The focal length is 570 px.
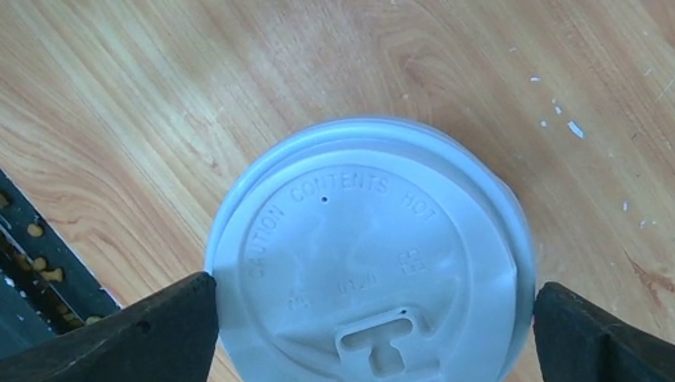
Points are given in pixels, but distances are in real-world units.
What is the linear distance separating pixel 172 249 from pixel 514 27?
0.175 meters

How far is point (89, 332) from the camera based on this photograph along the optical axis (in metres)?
0.106

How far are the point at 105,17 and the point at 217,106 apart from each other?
2.29 inches

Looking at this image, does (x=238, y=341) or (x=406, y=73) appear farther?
(x=406, y=73)

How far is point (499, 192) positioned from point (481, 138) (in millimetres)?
97

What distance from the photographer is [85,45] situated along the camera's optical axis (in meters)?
0.253

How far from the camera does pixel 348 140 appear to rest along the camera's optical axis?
14.1 centimetres

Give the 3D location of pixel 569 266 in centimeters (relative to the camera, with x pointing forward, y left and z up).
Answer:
(23.2, -10.0, -3.2)

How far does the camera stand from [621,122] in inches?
8.61

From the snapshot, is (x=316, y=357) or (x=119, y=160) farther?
(x=119, y=160)

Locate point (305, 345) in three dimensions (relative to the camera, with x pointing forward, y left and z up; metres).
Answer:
(0.147, 0.008, -0.040)

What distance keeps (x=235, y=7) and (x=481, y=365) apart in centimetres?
17.3

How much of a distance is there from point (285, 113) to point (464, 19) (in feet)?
0.269

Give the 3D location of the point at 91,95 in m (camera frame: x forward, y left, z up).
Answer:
(0.256, 0.104, 0.040)

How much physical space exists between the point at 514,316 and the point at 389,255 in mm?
35

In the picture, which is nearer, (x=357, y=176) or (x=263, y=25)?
(x=357, y=176)

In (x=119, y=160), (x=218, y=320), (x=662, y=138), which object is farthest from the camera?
(x=119, y=160)

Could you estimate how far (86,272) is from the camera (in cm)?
28.8

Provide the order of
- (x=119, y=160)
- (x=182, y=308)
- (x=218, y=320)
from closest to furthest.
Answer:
(x=182, y=308) → (x=218, y=320) → (x=119, y=160)

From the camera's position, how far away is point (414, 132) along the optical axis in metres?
0.141

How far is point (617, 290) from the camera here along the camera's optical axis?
0.230 m

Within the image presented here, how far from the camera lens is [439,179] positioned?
0.438 ft

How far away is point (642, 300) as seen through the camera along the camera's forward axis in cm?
22.9
